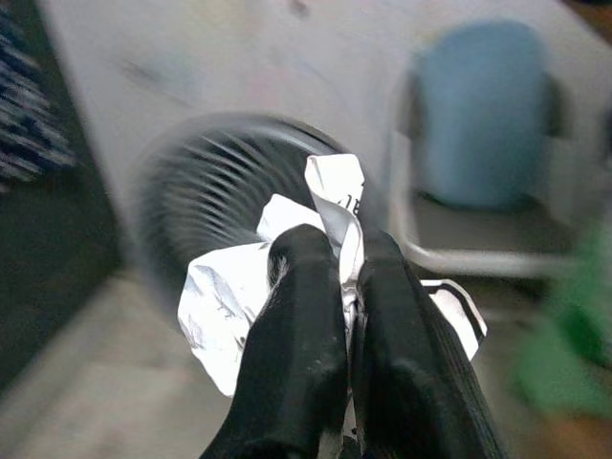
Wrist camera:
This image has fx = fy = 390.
The crumpled white paper located at (x=225, y=296) — depth (centimetres)? A rough figure will do. Reply in plain English.
Roughly 10 cm.
Tell me: pixel (x=147, y=199) or pixel (x=17, y=34), which is nearer the camera? Reply in plain English.
Looks like pixel (x=147, y=199).
Order pixel (x=32, y=115) and pixel (x=185, y=318) by distance to the camera: which is closest? Reply in plain English.
pixel (x=185, y=318)
In terms of distance to the camera, which is greater: pixel (x=271, y=156) or pixel (x=462, y=255)? Reply in plain English.
Pixel (x=462, y=255) is further.
From the camera, how far is pixel (x=398, y=268) (centimetres)? A rough figure will do. Reply in plain English.
Looks like 7 cm.
Estimate the true distance between the crumpled white paper located at (x=225, y=296) and pixel (x=271, y=156). Give it in centimetres. A rough figure will do. Reply in plain English.
Best guess: 26 cm.
